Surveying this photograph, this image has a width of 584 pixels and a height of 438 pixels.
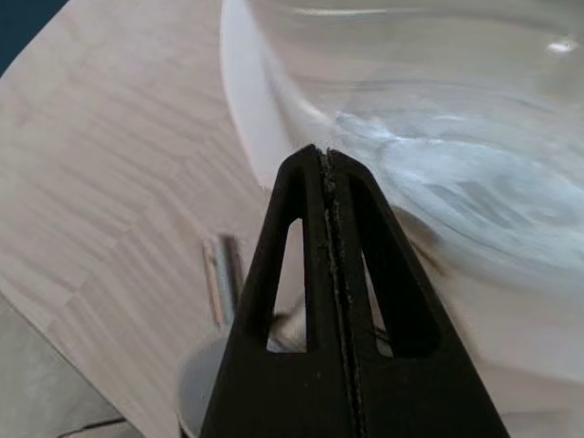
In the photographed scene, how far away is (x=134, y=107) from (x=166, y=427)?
23.2 cm

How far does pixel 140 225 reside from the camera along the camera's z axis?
42.7 cm

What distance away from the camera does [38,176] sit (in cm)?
45.4

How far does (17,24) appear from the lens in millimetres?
893

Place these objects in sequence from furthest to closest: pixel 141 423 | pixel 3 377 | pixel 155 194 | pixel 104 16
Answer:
pixel 3 377 > pixel 104 16 > pixel 155 194 > pixel 141 423

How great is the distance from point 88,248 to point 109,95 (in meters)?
0.123

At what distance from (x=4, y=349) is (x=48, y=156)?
931mm

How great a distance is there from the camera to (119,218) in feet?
1.415

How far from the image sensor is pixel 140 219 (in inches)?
16.88

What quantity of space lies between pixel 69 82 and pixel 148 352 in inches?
8.97

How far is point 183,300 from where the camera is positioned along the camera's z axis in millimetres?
406

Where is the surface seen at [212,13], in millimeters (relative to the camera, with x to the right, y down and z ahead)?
(-64, -164, 477)

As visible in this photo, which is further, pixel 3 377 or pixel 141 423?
pixel 3 377

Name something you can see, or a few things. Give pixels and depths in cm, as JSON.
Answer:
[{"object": "tap", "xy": [224, 280], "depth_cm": 40.3}]

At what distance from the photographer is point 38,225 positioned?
0.441m

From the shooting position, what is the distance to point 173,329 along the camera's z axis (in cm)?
40.1

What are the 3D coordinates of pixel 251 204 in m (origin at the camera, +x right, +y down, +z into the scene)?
(-0.028, -0.011, 0.419)

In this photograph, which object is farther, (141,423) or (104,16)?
(104,16)
